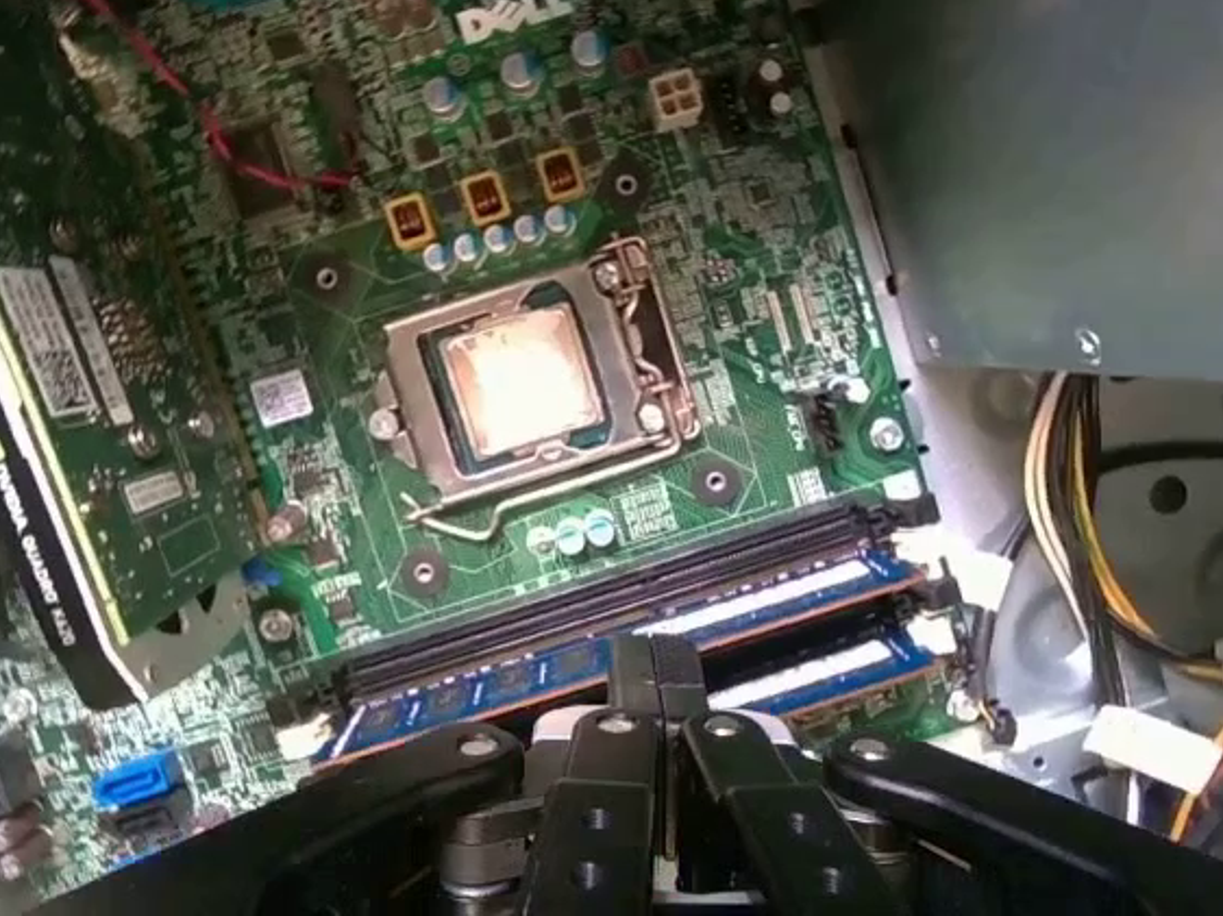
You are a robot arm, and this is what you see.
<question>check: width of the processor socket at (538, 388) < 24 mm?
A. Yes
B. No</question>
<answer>B</answer>
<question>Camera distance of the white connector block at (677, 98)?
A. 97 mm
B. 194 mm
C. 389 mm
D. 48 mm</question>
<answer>B</answer>
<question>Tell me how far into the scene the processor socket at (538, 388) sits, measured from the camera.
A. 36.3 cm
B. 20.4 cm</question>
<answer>B</answer>
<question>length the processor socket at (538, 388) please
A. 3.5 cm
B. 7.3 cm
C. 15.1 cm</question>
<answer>B</answer>
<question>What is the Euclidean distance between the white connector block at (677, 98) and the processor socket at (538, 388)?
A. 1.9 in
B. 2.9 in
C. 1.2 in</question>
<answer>B</answer>
